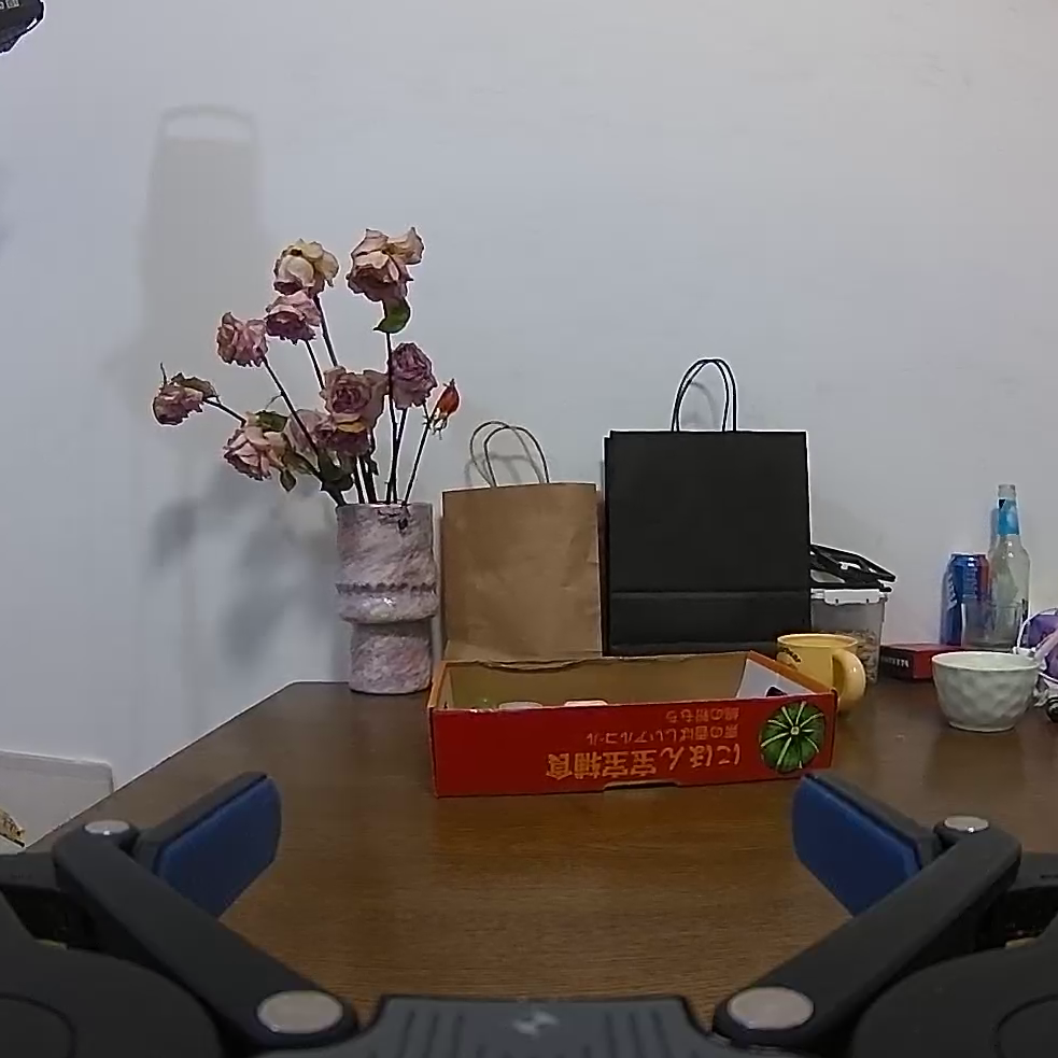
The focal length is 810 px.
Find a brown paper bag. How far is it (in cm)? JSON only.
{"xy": [521, 554], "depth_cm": 103.7}
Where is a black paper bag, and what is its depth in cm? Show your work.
Position in the image: (706, 530)
Opposite edges: (606, 506), (808, 506)
Size in the image = 808 - 606 = 202 px
True size ≈ 25.6 cm
Distance = focal length * true size / size in the image = 810 * 25.6 / 202 = 102.7 cm
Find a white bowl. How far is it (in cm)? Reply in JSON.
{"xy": [982, 690], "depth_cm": 70.6}
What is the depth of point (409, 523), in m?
0.99
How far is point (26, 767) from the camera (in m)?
1.14
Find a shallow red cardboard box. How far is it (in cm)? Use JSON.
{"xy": [677, 719], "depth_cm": 61.3}
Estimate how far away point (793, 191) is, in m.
1.05
